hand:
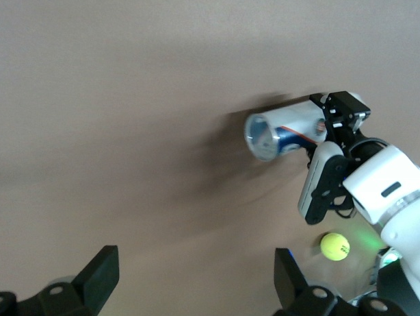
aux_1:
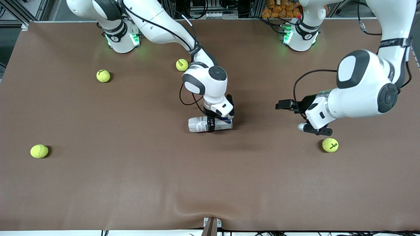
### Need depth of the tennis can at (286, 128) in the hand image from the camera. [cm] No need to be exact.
38cm

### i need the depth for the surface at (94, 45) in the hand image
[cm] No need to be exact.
33cm

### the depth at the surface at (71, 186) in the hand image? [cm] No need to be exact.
38cm

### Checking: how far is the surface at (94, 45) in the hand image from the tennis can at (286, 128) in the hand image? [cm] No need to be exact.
28cm

